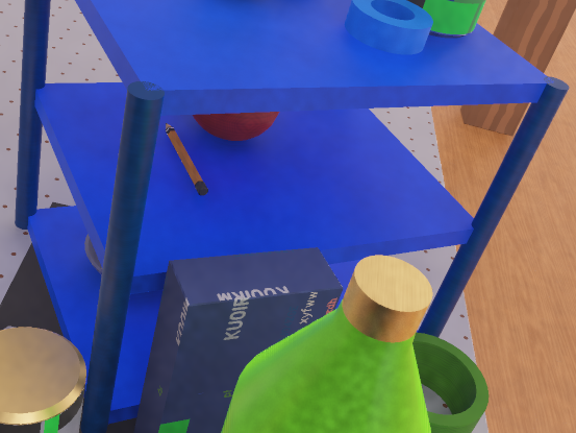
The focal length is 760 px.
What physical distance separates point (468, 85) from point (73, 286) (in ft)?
1.19

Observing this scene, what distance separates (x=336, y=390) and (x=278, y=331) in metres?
0.20

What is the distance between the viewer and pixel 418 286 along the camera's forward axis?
28.2 centimetres

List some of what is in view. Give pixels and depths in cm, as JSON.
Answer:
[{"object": "can", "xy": [19, 404], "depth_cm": 43.2}, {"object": "pencil", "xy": [186, 161], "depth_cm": 58.1}, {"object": "box", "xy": [218, 344], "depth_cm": 46.6}]

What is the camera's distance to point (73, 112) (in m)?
0.61

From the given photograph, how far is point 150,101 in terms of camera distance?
38.9 cm

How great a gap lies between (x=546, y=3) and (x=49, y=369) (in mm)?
2644

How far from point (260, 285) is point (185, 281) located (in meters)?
0.05

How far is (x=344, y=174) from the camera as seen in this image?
63.6 cm

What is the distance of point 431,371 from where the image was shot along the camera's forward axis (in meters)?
0.67

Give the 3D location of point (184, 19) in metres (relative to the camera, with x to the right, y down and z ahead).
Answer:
(-0.065, -0.124, 0.476)

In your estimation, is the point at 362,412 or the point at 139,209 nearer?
the point at 362,412

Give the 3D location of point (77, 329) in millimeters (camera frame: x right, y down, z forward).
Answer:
(-169, 90, 609)

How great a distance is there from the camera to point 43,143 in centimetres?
82.6

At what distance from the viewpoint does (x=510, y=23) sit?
2.77 meters

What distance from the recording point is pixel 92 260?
25.17 inches
